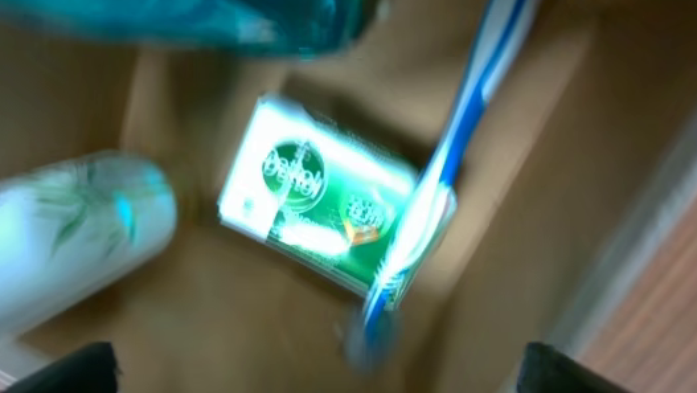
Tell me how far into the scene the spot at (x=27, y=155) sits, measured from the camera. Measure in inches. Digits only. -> 6.8
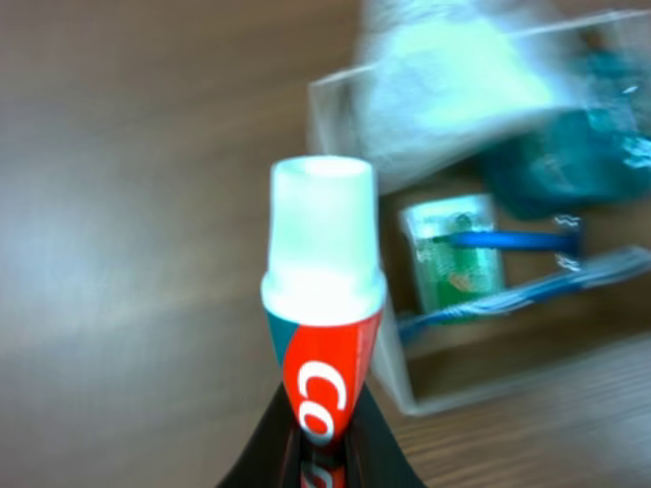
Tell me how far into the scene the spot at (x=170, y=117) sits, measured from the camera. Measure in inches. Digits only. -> 13.2
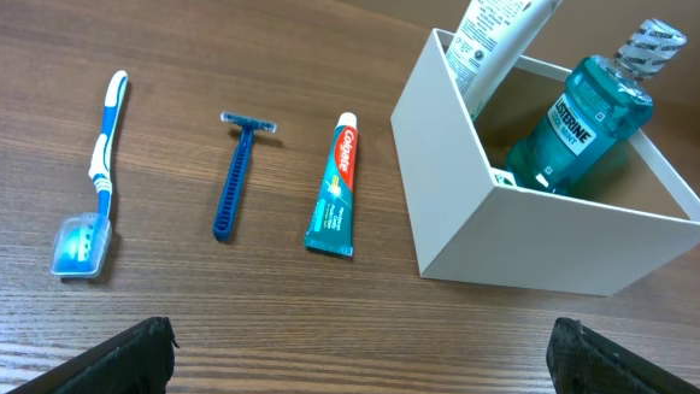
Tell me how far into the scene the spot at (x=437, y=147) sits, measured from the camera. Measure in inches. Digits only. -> 11.2
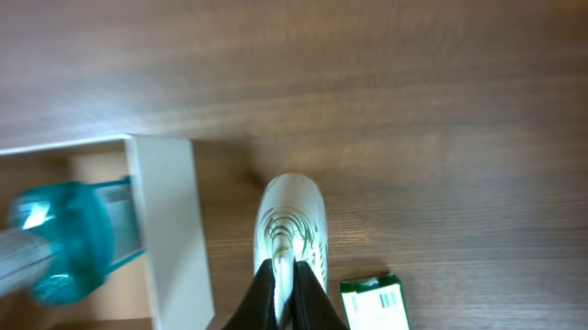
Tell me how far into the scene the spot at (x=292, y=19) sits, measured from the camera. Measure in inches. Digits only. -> 11.4
